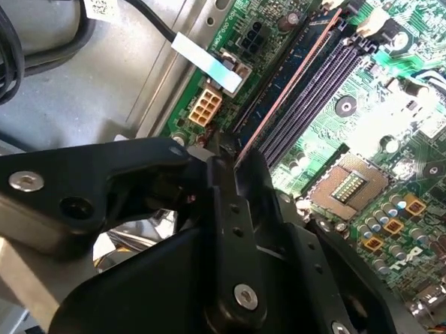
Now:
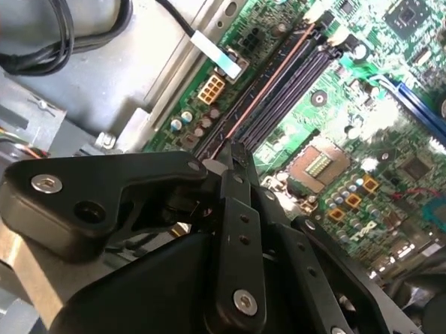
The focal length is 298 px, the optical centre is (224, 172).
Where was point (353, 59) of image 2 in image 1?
[390, 52]
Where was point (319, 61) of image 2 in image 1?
[345, 59]
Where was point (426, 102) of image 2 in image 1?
out of view
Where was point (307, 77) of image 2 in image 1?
[330, 81]
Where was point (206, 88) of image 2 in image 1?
[199, 106]
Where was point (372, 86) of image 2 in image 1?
[418, 86]
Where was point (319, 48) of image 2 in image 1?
[344, 41]
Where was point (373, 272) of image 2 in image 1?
[419, 304]
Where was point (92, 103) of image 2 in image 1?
[64, 132]
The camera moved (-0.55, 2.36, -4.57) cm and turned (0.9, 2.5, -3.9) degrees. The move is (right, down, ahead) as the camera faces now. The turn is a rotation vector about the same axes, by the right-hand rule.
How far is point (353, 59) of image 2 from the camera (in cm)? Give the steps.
Same point in image 1: (390, 52)
Lens distortion: small
Corrected for the turn = (390, 52) rotated by (-0.9, -2.5, 3.9) degrees = (380, 71)
Shift in x = 380 - 353 = 27 px
Pixels from centre = 380 - 224 = 156 px
Depth = (focal length × move right - pixels from centre × move ahead) / shift = (298 × (-0.55) - 156 × (-4.57)) / 27 = (-163.9 - (-712.92)) / 27 = 549.02 / 27 = 20.3 cm
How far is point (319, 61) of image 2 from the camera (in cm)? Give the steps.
Same point in image 1: (345, 59)
Lens distortion: small
Corrected for the turn = (345, 59) rotated by (-0.9, -2.5, 3.9) degrees = (337, 74)
Shift in x = 337 - 319 = 18 px
Pixels from centre = 337 - 224 = 113 px
Depth = (focal length × move right - pixels from centre × move ahead) / shift = (298 × (-0.55) - 113 × (-4.57)) / 18 = (-163.9 - (-516.41)) / 18 = 352.51 / 18 = 19.6 cm
